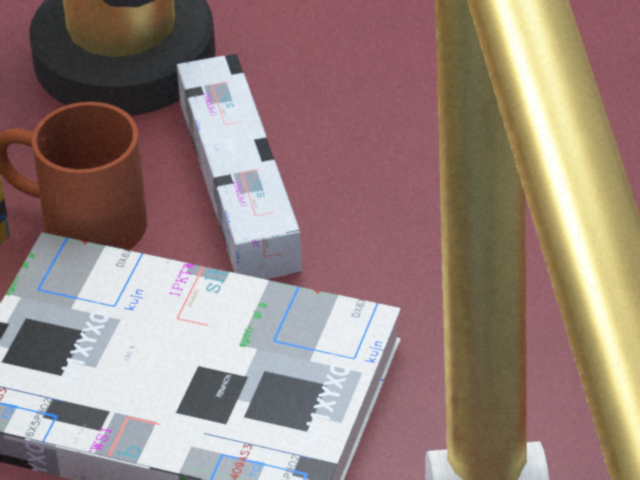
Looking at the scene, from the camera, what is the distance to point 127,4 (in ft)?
5.12

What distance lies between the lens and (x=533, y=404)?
55.93 inches

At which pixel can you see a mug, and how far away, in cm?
(84,194), 147.8 cm

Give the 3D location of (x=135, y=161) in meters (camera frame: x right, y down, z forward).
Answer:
(-0.119, -0.051, 1.490)

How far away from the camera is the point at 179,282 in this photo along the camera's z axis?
146.4 centimetres

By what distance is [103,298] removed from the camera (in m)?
1.46

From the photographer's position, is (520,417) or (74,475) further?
(74,475)

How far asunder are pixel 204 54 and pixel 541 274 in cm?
30.1

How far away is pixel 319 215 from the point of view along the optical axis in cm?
154.6

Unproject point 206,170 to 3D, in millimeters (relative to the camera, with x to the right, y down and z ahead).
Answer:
(-76, -47, 1552)

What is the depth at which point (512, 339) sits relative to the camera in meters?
1.17

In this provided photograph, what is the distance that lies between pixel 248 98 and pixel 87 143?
11.7 centimetres

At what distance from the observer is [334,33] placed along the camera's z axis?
1682 mm

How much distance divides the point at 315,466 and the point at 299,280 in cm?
18.4

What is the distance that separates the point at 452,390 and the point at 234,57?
0.48 m

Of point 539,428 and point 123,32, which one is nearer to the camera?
point 539,428

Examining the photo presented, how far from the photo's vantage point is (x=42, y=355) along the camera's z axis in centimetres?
142.1
